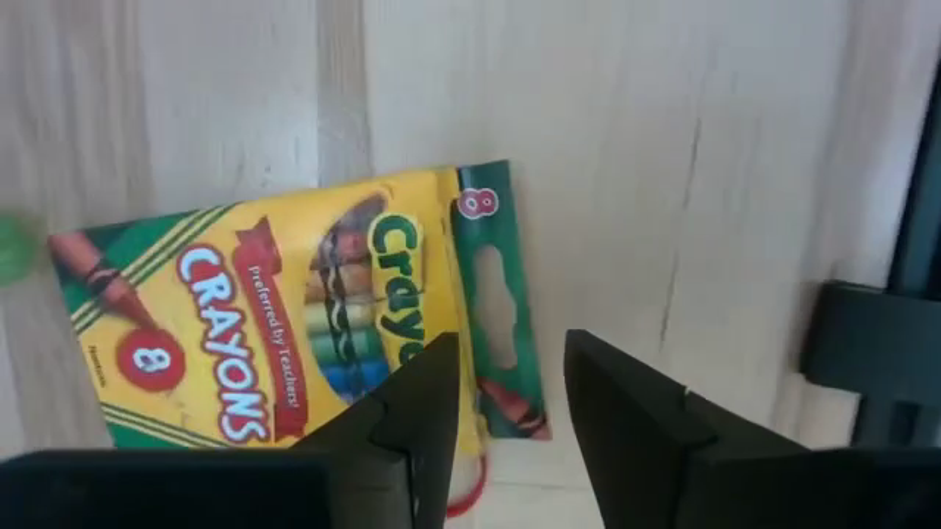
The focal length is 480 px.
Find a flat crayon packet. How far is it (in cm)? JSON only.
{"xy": [296, 331], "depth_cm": 11.3}
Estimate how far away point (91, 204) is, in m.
0.124
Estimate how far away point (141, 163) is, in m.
0.121
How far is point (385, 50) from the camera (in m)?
0.113
